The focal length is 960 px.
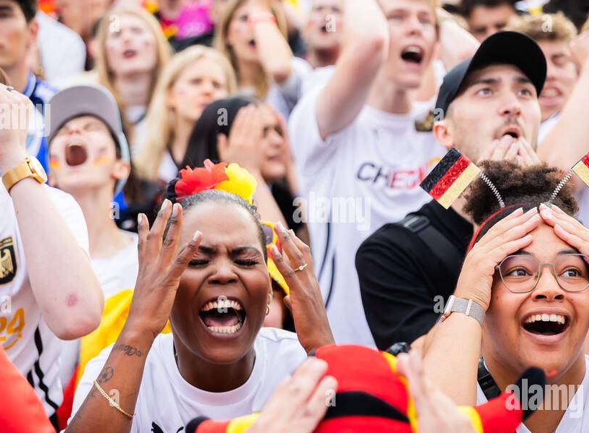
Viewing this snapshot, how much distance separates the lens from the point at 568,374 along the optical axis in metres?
2.97

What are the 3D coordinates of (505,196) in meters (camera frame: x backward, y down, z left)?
(-3.38, -0.07, -0.75)

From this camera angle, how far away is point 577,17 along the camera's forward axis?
6680 mm

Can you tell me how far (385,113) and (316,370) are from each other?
11.2 feet

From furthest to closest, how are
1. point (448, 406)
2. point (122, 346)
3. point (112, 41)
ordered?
point (112, 41) → point (122, 346) → point (448, 406)

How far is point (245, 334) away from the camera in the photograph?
10.2 feet

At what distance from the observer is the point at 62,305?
3.43 meters

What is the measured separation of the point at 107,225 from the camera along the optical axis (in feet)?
15.9

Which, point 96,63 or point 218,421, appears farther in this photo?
point 96,63

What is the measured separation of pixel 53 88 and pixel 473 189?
3421mm

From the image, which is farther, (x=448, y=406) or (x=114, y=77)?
(x=114, y=77)

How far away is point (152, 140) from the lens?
6.17m

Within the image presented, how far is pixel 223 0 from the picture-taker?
835cm

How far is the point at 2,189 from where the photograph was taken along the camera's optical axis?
396 centimetres

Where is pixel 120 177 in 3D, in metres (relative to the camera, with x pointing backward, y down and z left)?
(-5.01, -0.20, 0.90)

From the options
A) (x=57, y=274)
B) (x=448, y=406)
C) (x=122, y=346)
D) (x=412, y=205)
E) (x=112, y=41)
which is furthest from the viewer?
(x=112, y=41)

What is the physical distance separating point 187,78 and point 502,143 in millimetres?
2924

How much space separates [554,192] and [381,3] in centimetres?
260

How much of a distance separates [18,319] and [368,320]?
1.38 metres

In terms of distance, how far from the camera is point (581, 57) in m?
5.14

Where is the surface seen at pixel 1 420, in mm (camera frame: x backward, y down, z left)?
(-2210, 468, 672)

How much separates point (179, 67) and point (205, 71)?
190 mm

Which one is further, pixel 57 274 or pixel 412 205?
pixel 412 205
